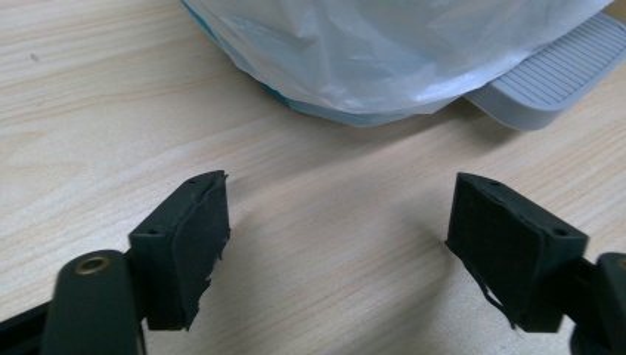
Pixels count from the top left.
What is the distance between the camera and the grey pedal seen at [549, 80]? 0.106 m
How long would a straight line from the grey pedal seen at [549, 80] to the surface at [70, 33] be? 0.201 m
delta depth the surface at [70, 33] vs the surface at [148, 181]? 0.037 m
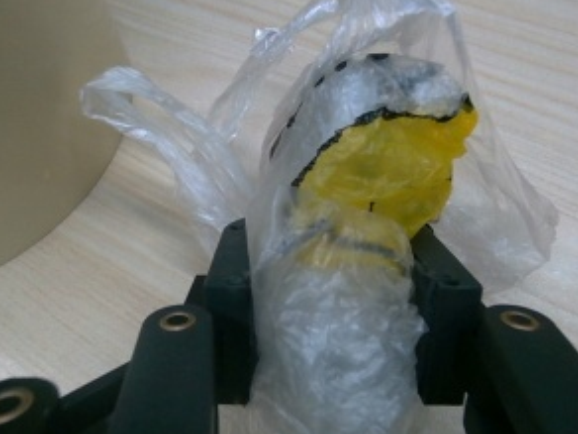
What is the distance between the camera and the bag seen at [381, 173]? 0.072 m
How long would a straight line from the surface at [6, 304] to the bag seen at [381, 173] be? 0.112 m
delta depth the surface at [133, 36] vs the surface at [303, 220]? 0.091 m
